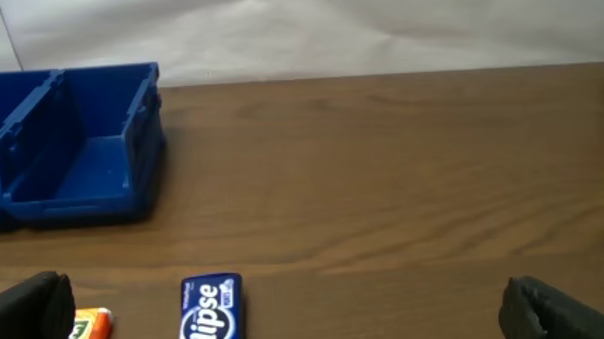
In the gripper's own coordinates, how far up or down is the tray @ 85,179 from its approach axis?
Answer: It's 0.166 m down in the gripper's frame.
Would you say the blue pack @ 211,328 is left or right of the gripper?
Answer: Left.
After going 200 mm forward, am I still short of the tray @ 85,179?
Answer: Yes.
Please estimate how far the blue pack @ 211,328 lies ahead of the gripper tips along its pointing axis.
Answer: 0.103 m forward.
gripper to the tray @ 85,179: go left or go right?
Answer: Left, as far as I can tell.
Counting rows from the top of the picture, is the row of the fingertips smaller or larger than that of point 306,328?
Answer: The row number is smaller for the fingertips.
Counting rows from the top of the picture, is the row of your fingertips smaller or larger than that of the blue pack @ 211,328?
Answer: The row number is smaller for the fingertips.
